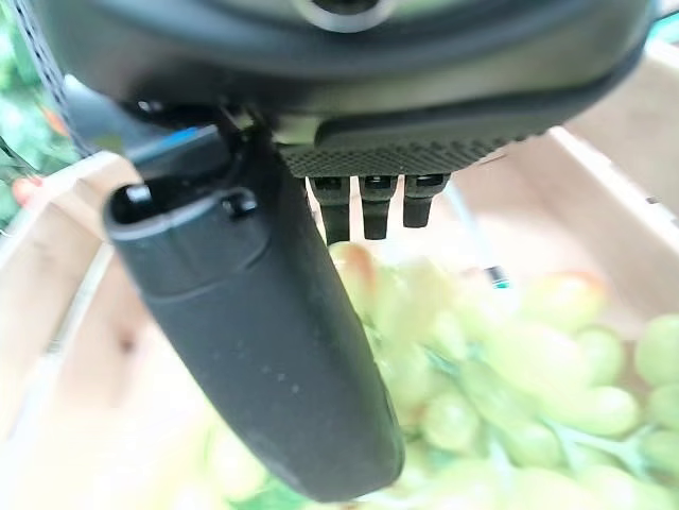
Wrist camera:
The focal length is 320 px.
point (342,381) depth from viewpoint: 7.9 centimeters
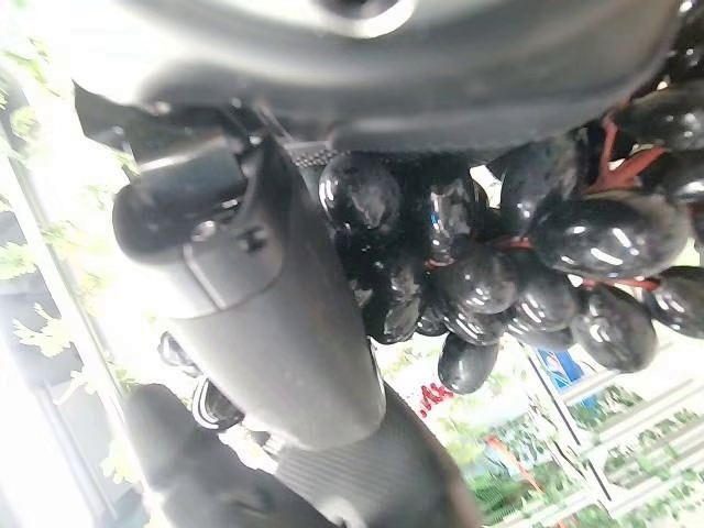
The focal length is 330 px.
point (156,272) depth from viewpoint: 6.3 centimeters
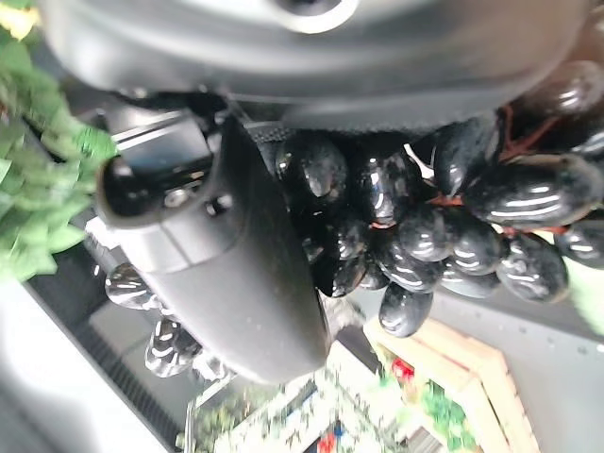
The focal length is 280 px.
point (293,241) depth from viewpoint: 8.7 centimeters
